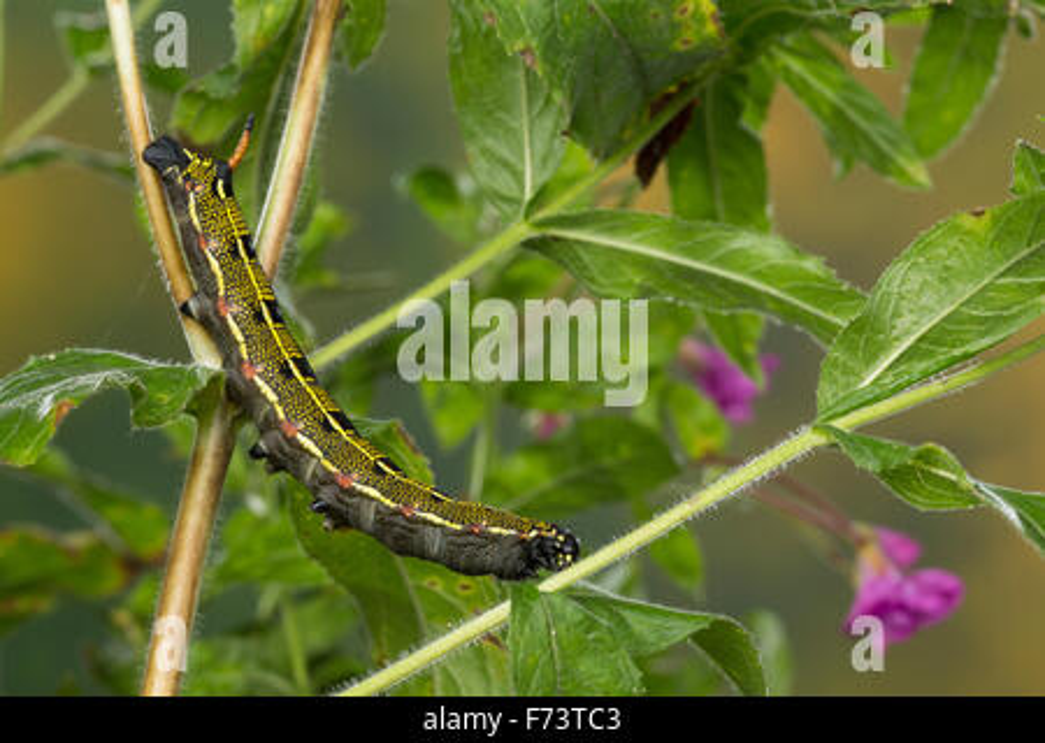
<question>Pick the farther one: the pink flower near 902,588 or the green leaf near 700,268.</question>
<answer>The pink flower.</answer>
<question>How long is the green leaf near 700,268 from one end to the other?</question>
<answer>Roughly 0.036 m.</answer>
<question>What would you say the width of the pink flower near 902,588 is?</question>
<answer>Roughly 0.015 m.</answer>
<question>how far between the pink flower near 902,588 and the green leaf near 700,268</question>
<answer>Roughly 0.091 m.</answer>
